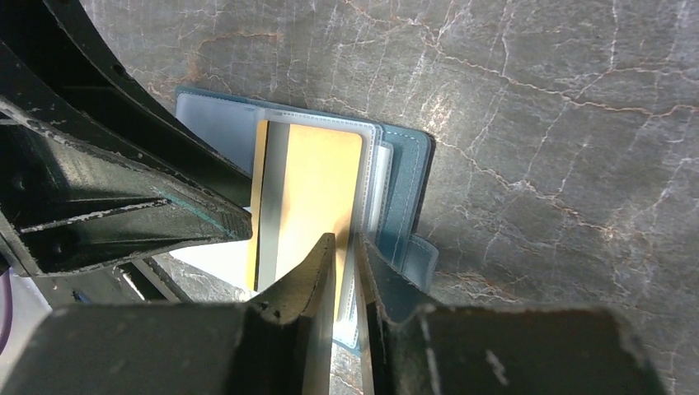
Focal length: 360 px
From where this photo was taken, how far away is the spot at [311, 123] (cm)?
15.8 centimetres

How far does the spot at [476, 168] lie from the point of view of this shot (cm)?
13.0 centimetres

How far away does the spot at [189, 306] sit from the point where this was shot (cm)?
3.4 centimetres

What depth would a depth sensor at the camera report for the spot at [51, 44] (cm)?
13.1 centimetres

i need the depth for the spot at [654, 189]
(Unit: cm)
10.4 centimetres

